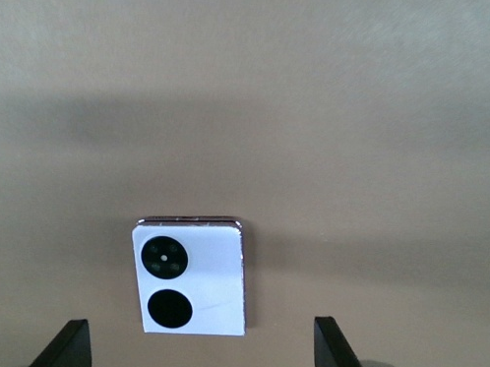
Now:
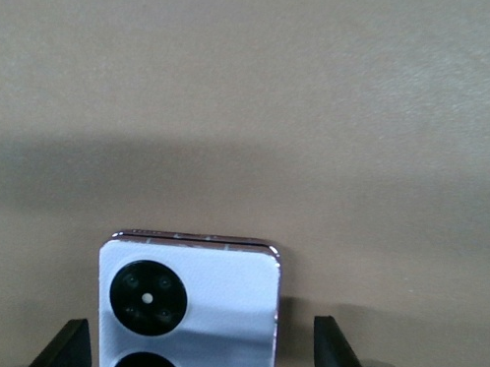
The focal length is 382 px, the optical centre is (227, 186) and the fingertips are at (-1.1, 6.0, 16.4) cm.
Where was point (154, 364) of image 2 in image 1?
[172, 295]
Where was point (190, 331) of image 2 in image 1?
[190, 275]
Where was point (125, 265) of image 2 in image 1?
[148, 239]
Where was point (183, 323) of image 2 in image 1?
[186, 271]
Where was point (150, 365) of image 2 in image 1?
[169, 296]
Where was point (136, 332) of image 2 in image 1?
[159, 277]
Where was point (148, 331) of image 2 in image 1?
[166, 276]
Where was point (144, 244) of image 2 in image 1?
[158, 226]
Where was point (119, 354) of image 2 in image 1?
[151, 291]
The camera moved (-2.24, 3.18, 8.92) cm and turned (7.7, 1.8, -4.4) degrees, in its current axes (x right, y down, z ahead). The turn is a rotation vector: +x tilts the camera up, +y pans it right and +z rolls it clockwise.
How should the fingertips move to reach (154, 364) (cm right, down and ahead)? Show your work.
Same point in image 1: (172, 295)
Lens distortion: small
With the camera's turn undone = (172, 295) rotated by (-7.7, -1.8, 4.4) degrees = (146, 348)
Disparity in y = 348 − 364 = -16 px
Pixels from centre = 348 − 186 = 162 px
Depth = (focal length × move down − pixels from centre × move ahead) / disparity = (382 × 3.18 − 162 × 8.92) / (-16) = (1214.76 − 1445.04) / (-16) = -230.28 / (-16) = 14.4 cm
Right of the camera = (x − centre x) × depth / focal length = (154 − 227) × 14.4 / 382 = -2.8 cm
Down from the camera = (y − centre y) × depth / focal length = (364 − 186) × 14.4 / 382 = 6.7 cm
From the fingertips = (right, down, depth) − fingertips = (-2.8, 6.7, 14.4) − (-1.1, 6.0, 16.4) = (-1.7, 0.7, -2.0) cm
If I closed now, would that point be between the fingertips? yes
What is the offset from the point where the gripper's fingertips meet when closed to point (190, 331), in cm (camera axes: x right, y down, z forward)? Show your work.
Same point in image 1: (190, 275)
Lens distortion: small
With the camera's turn undone = (190, 275) rotated by (-7.7, -1.8, 4.4) degrees = (167, 328)
Disparity in x = 167 − 190 = -23 px
Pixels from centre = 167 − 227 = -60 px
Depth = (focal length × move right − pixels from centre × move ahead) / disparity = (382 × (-2.24) − (-60) × 8.92) / (-23) = (-855.68 − (-535.2)) / (-23) = -320.48 / (-23) = 13.9 cm
Right of the camera = (x − centre x) × depth / focal length = (190 − 227) × 13.9 / 382 = -1.3 cm
Down from the camera = (y − centre y) × depth / focal length = (331 − 186) × 13.9 / 382 = 5.3 cm
From the fingertips = (right, down, depth) − fingertips = (-1.3, 5.3, 13.9) − (-1.1, 6.0, 16.4) = (-0.2, -0.7, -2.5) cm
If I closed now, would that point be between the fingertips? yes
